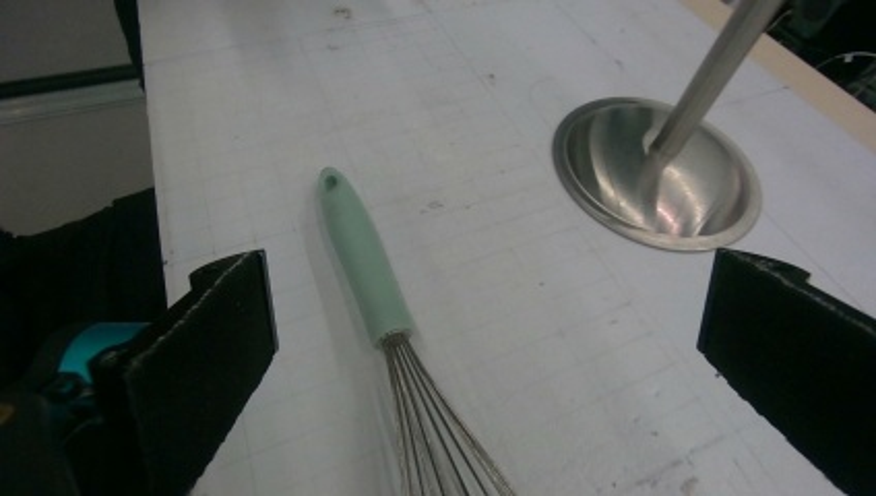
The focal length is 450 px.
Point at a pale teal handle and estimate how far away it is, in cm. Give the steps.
Location: (354, 234)
Edge pixels: (339, 261), (381, 244)
Apparent size = √((381 − 339)² + (261 − 244)²) = 45 px
Real size ≈ 2.5 cm
Distance from the camera = focal length × real size / apparent size = 450 × 2.5 / 45 = 25.0 cm
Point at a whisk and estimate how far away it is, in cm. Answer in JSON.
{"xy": [445, 461], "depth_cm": 20.8}
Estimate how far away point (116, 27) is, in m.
1.398
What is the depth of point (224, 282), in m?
0.073
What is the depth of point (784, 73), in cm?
40.1
